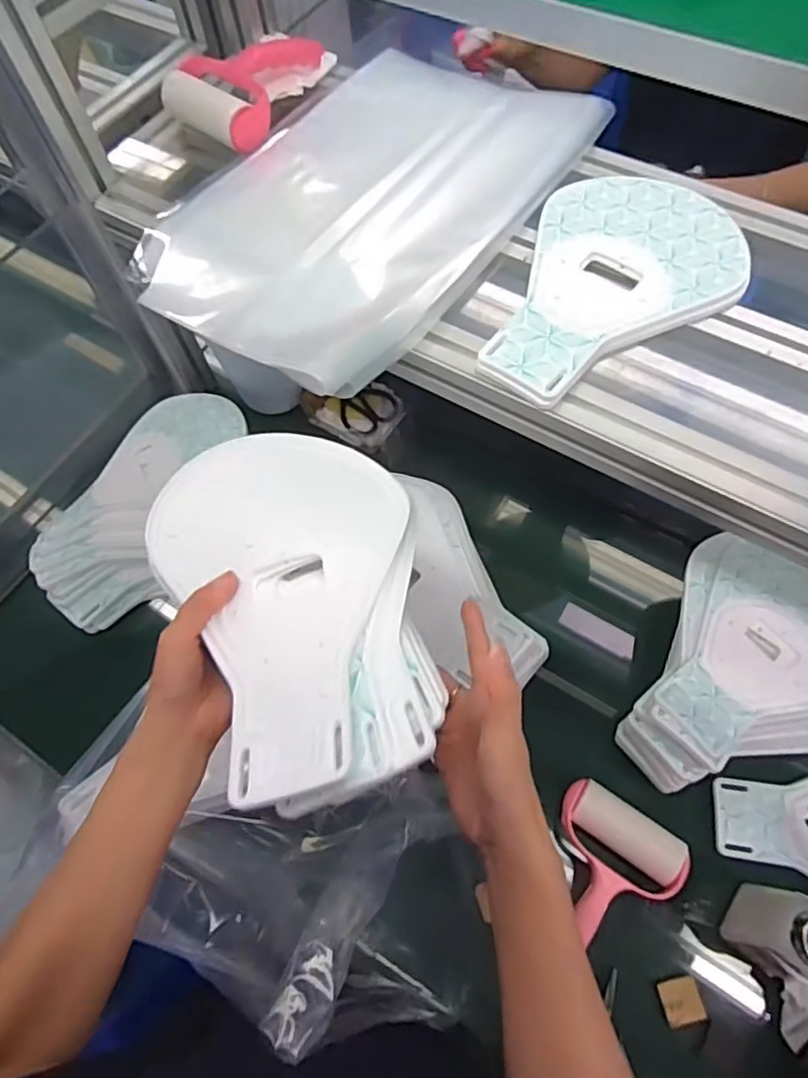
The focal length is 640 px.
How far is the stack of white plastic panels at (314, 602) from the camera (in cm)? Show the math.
Edges: (247, 435), (365, 789)
True size ~ 23.8 cm
Size in the image = sqrt((365 - 247)**2 + (789 - 435)**2) = 373 px
Depth = focal length * true size / size in the image = 640 * 23.8 / 373 = 40.8 cm
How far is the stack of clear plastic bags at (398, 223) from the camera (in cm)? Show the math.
Edges: (242, 357), (575, 95)
True size ~ 39.4 cm
Size in the image = sqrt((575 - 242)**2 + (357 - 95)**2) = 424 px
Depth = focal length * true size / size in the image = 640 * 39.4 / 424 = 59.5 cm
